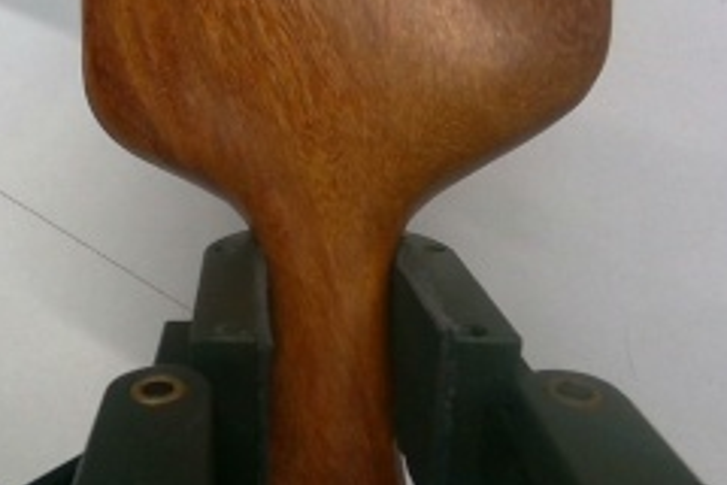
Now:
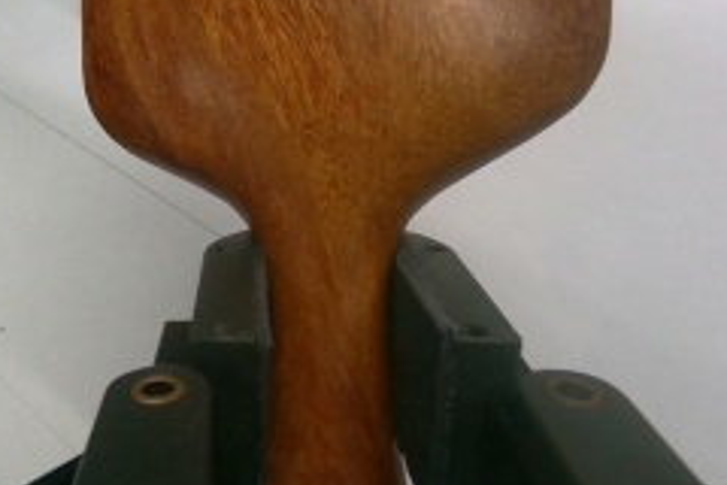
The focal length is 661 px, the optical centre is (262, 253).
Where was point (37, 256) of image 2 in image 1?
out of view
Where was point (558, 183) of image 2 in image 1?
hidden
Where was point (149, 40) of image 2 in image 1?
moved
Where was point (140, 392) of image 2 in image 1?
on the gripper
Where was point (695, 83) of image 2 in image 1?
out of view
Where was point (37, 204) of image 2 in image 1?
out of view
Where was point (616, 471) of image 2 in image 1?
on the gripper
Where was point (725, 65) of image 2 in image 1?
out of view
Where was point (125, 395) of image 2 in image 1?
on the gripper
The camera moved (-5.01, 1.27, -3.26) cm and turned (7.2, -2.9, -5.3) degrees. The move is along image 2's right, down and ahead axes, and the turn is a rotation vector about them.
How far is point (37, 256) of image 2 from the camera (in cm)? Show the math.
Match in image 1: out of view, so can't triangulate
Depth ~ 26.4 cm
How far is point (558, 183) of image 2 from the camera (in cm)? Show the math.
Match in image 1: hidden, so can't triangulate
Depth ~ 24.4 cm
